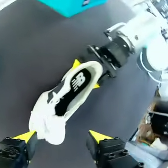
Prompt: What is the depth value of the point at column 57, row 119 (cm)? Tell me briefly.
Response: I'd say 22.4 cm.

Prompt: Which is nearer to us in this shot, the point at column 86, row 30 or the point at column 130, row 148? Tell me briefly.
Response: The point at column 86, row 30 is the nearer one.

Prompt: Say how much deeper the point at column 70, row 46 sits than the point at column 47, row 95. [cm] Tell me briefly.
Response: About 8.1 cm further away.

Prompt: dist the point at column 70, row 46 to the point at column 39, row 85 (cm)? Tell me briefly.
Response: It's about 18.7 cm.

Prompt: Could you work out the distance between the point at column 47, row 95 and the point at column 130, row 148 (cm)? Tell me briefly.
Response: That's roughly 79.5 cm.

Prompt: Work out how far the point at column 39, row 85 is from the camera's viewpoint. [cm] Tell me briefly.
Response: Somewhere near 30.0 cm.

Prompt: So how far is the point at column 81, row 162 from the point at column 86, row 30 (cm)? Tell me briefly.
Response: That's roughly 58.2 cm.

